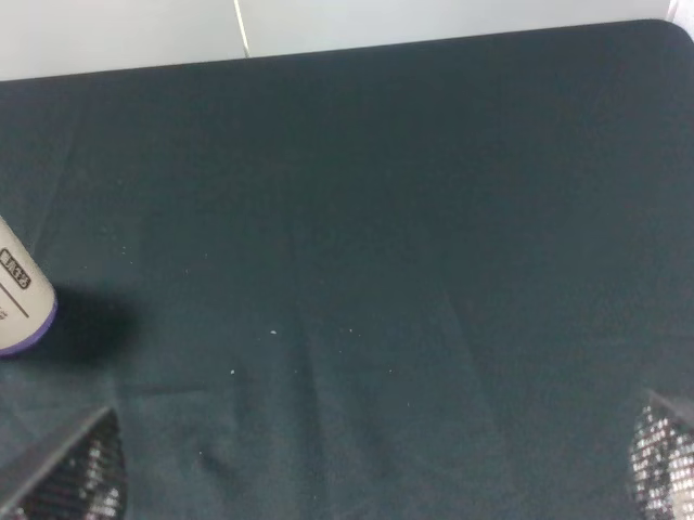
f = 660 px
The depth of the surface at (338,24) is 0.65 m.
The picture puts the surface at (402,142) at a depth of 0.57 m.
From the lens, the surface at (130,394) is about 0.42 m away.
The depth of the surface at (136,387) is 0.42 m.
From the camera's viewpoint, the farther of the surface at (287,130) and the surface at (503,325) is the surface at (287,130).
From where the picture was taken, the surface at (367,42) is about 0.66 m away.
